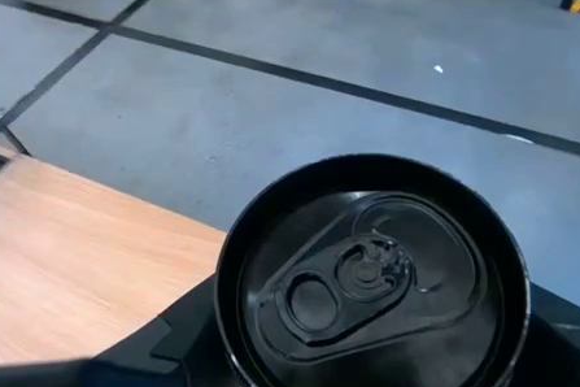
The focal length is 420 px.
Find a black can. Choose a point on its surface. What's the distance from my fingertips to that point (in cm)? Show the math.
Where the fingertips would meet: pixel (359, 291), depth ≈ 10.9 cm
Black can: pixel (374, 275), depth ≈ 7.4 cm
Ahead = object depth − fingertip depth = 7.4 − 10.9 = -3.5 cm
Right of the fingertips ≈ -0.1 cm
Down from the fingertips ≈ -0.9 cm
Total distance = √(ahead² + right² + down²) = √((-3.5)² + (-0.1)² + (-0.9)²) = 3.6 cm
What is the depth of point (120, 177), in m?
1.553
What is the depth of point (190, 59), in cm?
192.5
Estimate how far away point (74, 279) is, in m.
0.274
